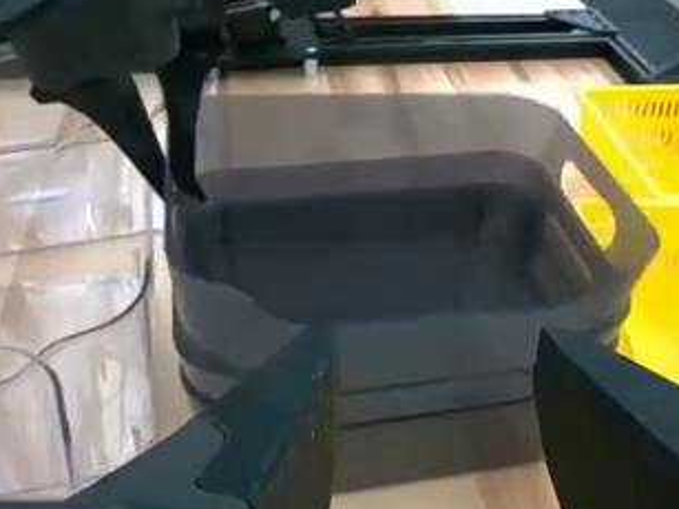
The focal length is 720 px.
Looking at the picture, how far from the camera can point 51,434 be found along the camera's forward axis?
369mm

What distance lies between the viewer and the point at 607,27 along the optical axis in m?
0.735

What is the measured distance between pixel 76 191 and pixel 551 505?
15.16 inches

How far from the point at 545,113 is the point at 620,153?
0.125 m

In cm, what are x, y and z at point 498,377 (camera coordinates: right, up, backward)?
(6.8, -5.2, -30.2)

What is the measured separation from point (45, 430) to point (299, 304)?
146 mm

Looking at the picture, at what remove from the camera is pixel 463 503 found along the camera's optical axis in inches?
13.51

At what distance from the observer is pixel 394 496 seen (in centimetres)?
34.5

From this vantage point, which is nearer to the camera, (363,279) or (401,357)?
(401,357)

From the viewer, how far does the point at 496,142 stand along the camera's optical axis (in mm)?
388

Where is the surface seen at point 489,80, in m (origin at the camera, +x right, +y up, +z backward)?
(0.146, 0.168, -0.679)

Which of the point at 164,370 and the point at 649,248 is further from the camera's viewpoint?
the point at 164,370

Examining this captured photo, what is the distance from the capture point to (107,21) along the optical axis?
227 millimetres

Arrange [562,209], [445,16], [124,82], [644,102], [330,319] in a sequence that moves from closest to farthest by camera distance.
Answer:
[124,82], [562,209], [330,319], [644,102], [445,16]

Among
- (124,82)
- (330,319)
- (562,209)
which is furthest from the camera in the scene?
(330,319)

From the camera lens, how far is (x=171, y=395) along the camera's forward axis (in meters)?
0.390

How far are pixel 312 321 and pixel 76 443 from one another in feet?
0.454

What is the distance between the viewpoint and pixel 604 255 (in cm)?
31.7

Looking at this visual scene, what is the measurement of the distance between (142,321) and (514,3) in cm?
59.9

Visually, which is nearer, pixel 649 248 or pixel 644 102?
pixel 649 248

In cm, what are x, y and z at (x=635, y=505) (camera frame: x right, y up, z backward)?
(3.2, -2.7, -7.5)

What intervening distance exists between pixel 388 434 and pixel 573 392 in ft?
0.773

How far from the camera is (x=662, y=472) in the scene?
69 mm
